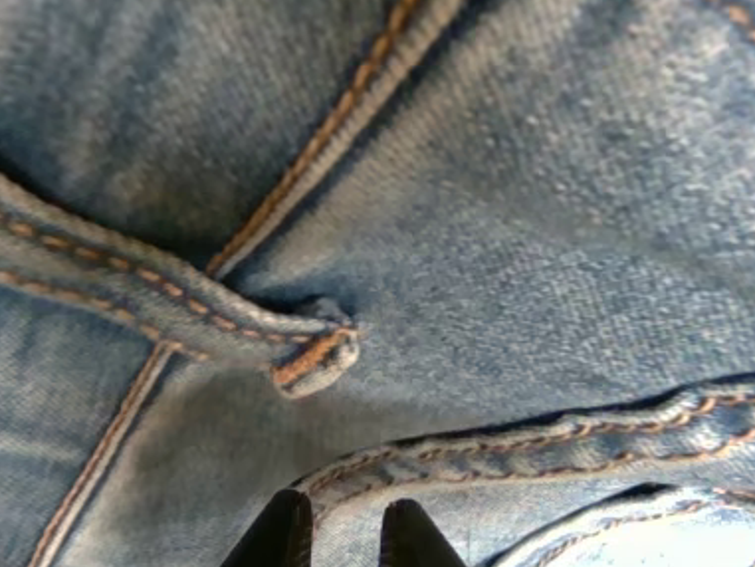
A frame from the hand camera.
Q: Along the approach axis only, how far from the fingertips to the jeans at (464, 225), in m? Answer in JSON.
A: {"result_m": 0.048}
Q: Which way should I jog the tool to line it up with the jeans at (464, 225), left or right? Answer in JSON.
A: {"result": "right"}
